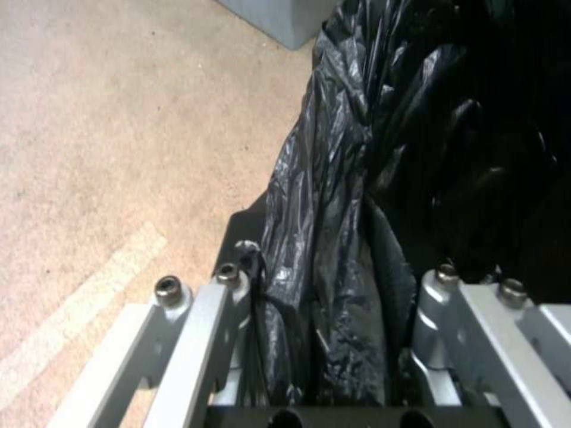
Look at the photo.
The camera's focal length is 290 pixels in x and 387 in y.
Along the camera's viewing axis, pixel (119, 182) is 372 millimeters out.
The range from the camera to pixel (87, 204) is 364 millimeters.
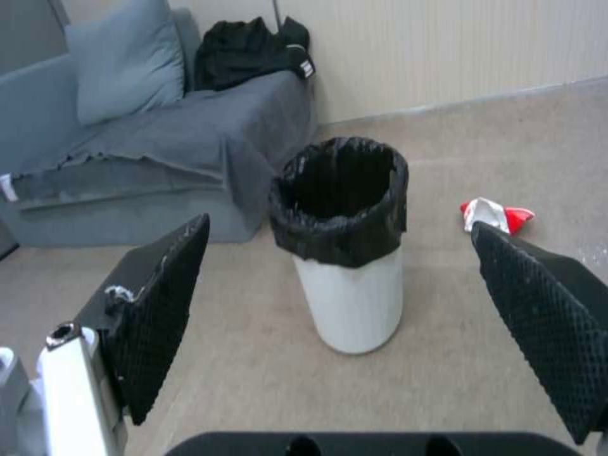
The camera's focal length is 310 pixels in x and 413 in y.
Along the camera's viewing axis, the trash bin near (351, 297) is 548 millimeters out.
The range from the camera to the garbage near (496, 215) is 717 millimeters.
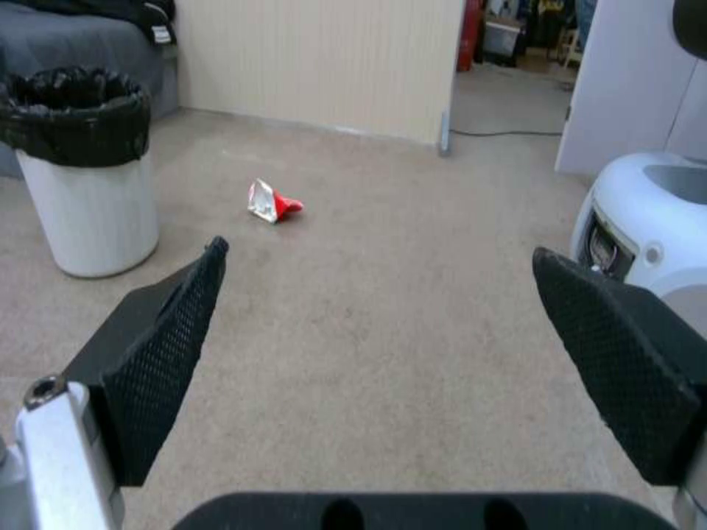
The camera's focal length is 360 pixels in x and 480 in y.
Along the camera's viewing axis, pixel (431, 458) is 486 millimeters out.
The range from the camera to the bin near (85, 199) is 641 millimeters.
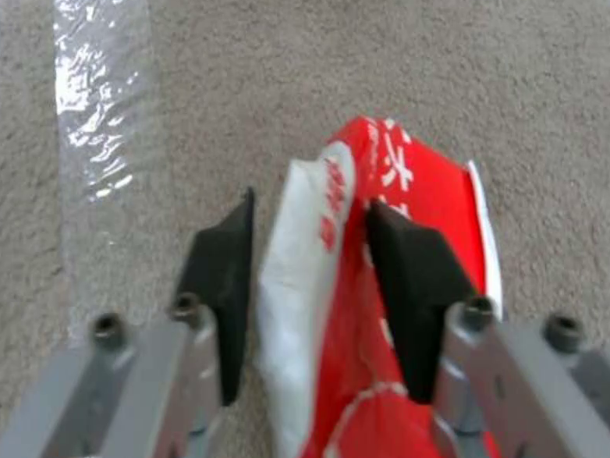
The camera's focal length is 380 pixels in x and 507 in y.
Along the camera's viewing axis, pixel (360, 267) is 134 millimeters out.
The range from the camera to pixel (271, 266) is 123 millimeters.
